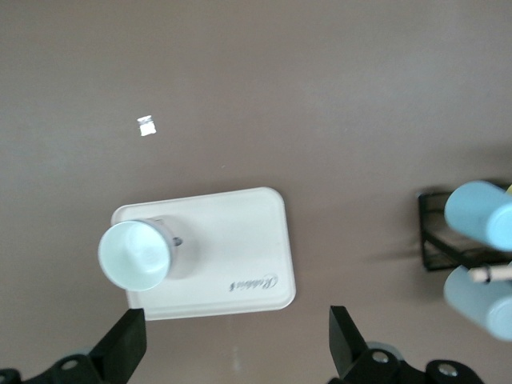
* **in-plane offset from the tool axis to the light blue cup at (x=478, y=207) (millimetres; use signs: + is right and up):** (+279, +29)
* **fingertips to the light blue cup at (x=478, y=207) along approach axis (millimetres):** 215
